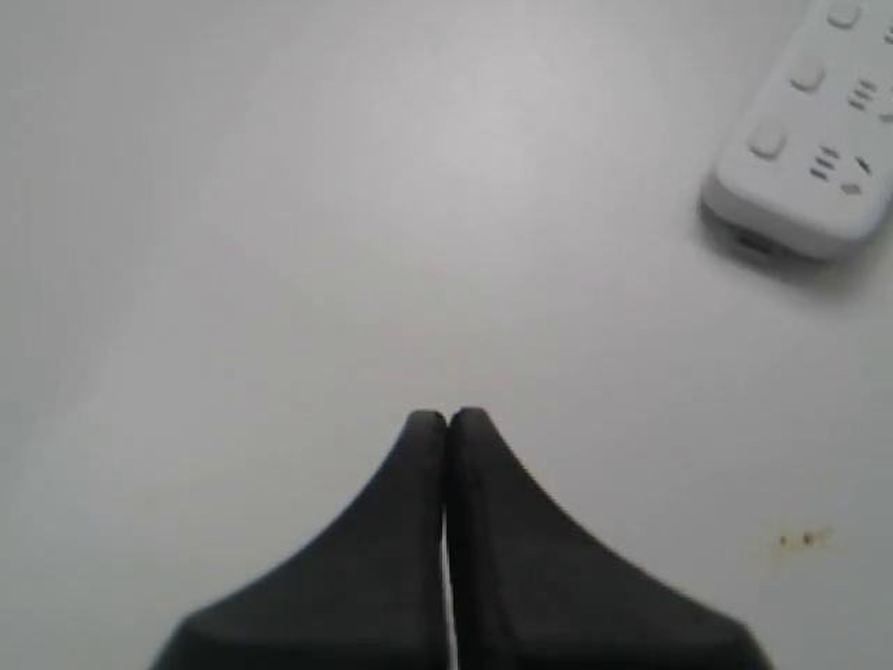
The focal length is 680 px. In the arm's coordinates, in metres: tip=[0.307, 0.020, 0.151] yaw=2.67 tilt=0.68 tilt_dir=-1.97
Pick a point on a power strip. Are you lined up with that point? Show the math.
Power strip: pixel (816, 138)
Going straight down, the gripper lands at: (470, 514)
Gap right in the picture: about 0.152 m
Gap up in the picture: about 0.157 m
Picture right, in the arm's axes = (cos(yaw), sin(yaw)) = (cos(2.67), sin(2.67)) = (-0.891, 0.454)
Picture up, in the arm's axes = (-sin(yaw), cos(yaw)) = (-0.454, -0.891)
Move = gap right * picture right + gap up * picture up = 0.152 * (-0.891, 0.454) + 0.157 * (-0.454, -0.891) = (-0.207, -0.071) m
Target = tip + move = (0.307, 0.020) + (-0.207, -0.071) = (0.100, -0.051) m
Distance to move = sqrt((-0.207)^2 + (-0.071)^2) = 0.219 m
Lined up (within 0.02 m)? 0.219 >= 0.02, so no
